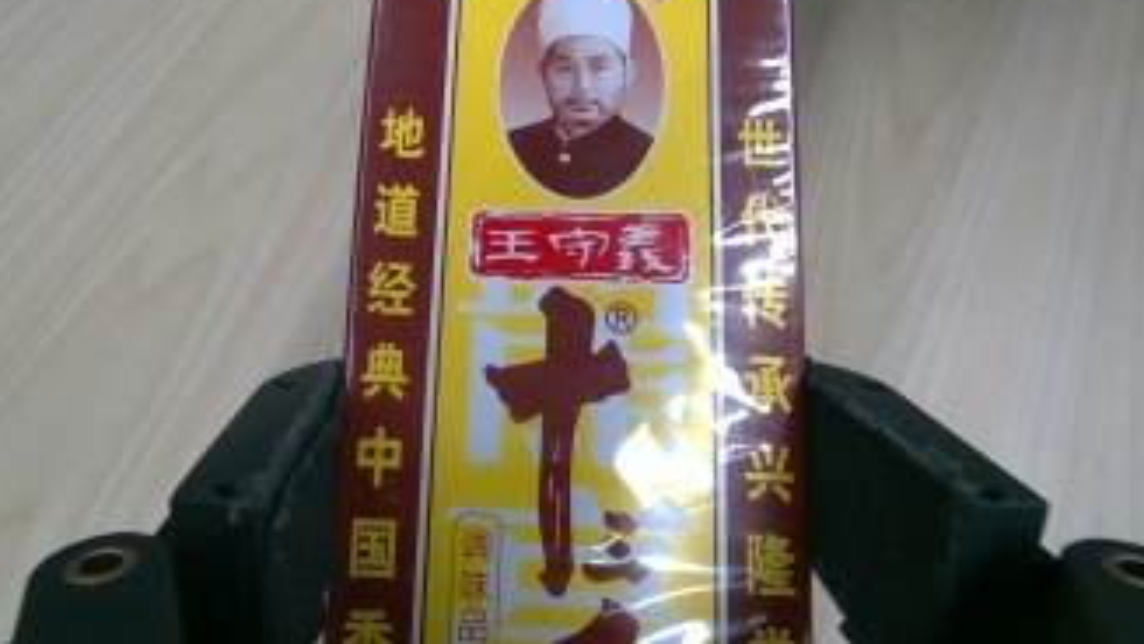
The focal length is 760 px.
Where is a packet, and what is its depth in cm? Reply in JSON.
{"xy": [568, 624], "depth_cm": 8.0}
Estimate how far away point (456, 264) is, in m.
0.088
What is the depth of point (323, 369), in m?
0.089
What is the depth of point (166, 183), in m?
0.226
